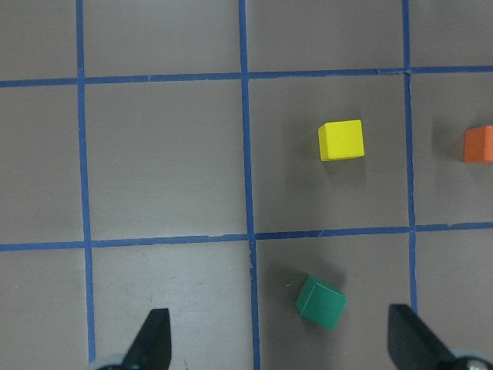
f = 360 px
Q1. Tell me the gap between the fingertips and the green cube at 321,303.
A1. Approx. 13.6 inches

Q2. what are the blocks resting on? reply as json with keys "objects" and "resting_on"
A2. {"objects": "blocks", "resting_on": "grey surface with a grid of lines"}

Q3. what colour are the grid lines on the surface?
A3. blue

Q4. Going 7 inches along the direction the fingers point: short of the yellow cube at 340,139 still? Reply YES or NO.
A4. YES

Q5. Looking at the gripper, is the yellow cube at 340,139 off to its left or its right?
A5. Right

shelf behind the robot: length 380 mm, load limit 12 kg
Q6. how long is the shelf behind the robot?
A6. 380 mm

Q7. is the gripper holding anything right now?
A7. no, nothing

